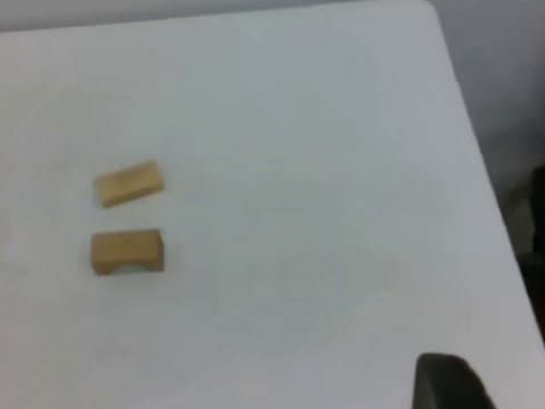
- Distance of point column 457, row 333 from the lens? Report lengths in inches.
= 23.3
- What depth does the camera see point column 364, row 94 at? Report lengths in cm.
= 73.6
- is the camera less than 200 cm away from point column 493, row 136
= Yes
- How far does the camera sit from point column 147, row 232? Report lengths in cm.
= 60.5
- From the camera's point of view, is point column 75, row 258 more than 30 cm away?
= Yes
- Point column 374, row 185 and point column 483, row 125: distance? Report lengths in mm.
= 432
